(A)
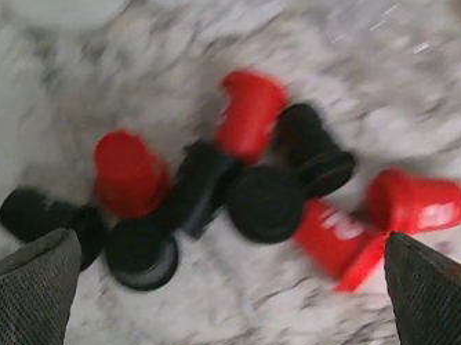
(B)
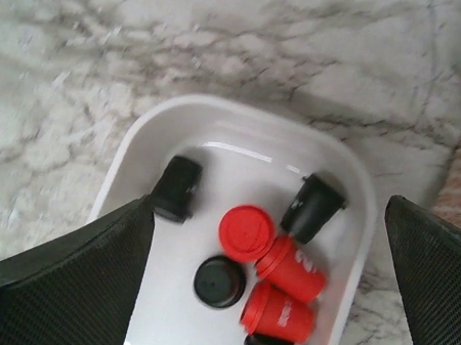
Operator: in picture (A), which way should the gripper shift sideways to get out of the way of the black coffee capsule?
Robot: left
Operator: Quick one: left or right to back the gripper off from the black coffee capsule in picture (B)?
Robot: left
